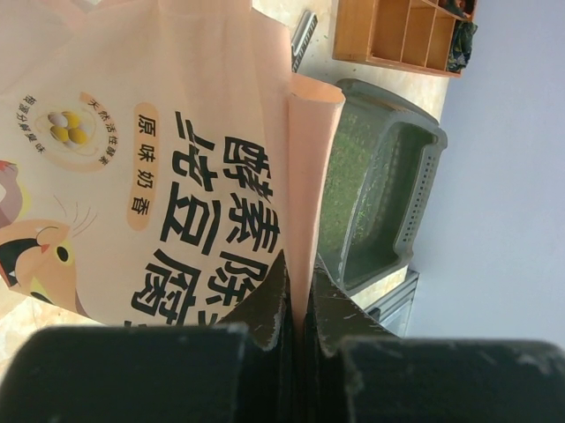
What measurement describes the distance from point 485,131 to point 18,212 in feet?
2.794

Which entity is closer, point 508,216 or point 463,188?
point 508,216

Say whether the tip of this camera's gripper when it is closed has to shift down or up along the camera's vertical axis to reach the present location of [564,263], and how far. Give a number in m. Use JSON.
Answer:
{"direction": "down", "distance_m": 0.087}

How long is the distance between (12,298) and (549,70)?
0.900 meters

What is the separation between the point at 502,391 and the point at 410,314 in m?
1.062

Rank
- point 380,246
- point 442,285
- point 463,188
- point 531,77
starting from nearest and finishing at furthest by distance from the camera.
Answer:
point 380,246 < point 531,77 < point 463,188 < point 442,285

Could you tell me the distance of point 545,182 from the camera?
747 millimetres

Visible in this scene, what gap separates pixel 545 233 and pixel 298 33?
2.233ft

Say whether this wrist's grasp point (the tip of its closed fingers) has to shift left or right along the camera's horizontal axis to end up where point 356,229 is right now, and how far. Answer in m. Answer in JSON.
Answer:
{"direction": "right", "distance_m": 0.117}

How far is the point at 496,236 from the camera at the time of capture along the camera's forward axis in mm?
830

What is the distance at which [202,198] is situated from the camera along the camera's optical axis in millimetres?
177

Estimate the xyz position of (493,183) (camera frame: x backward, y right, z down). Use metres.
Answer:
(-0.814, 0.466, -0.061)

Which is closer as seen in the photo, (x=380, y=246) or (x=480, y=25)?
(x=380, y=246)

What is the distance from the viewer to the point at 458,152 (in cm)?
85.3

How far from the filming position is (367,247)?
65.3 cm

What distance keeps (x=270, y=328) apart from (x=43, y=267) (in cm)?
19.3

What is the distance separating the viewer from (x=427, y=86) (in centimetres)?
70.2

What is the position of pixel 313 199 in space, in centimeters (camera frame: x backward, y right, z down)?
(-9.9, 0.8, -0.3)

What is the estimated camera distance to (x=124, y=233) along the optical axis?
0.647ft

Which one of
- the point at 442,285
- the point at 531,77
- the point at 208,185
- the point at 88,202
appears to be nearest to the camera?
the point at 208,185

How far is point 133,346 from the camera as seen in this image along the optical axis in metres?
0.034

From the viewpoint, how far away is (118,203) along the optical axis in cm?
19.5

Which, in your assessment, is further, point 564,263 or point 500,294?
point 500,294

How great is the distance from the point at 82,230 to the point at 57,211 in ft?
0.059

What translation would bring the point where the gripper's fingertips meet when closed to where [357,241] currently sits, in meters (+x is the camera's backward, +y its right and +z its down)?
(-0.502, 0.122, 0.031)

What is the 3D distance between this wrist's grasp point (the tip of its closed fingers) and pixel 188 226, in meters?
0.063

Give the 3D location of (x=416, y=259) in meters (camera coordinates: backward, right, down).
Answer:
(-0.969, 0.346, 0.124)
